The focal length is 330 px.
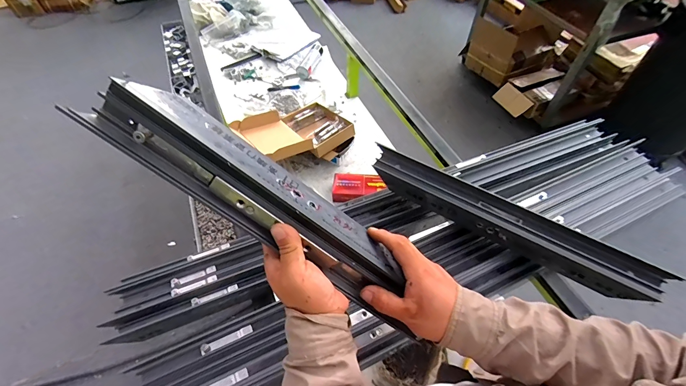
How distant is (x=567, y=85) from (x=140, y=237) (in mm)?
2508

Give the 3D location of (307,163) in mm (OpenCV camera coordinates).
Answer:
(-128, -106, 1197)

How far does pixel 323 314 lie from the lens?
346mm

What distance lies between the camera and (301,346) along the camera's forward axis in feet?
1.100

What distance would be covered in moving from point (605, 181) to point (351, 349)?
78.2cm

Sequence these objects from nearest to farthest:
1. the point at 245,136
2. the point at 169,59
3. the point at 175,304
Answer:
1. the point at 175,304
2. the point at 245,136
3. the point at 169,59

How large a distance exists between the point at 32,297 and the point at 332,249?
1.938m

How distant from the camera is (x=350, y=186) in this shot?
1.100 meters

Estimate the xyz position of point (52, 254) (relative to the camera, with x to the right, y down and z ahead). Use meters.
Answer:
(-1.498, 0.319, 1.712)

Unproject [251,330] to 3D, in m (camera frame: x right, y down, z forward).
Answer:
(-0.157, 0.238, 0.573)

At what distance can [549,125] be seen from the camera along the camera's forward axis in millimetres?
2191

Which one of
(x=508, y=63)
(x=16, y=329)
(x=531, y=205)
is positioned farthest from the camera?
(x=508, y=63)

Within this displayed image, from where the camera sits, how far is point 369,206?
755 mm

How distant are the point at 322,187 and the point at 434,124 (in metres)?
1.585

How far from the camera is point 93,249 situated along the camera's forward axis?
5.496 feet

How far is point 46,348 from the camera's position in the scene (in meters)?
1.384

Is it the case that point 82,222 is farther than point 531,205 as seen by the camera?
Yes

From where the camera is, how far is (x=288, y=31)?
69.95 inches

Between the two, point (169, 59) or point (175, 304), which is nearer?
point (175, 304)

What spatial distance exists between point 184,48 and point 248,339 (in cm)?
121.5

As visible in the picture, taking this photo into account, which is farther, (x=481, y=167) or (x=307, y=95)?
(x=307, y=95)

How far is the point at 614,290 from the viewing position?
0.557 metres

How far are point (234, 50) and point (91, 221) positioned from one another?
1.175 m
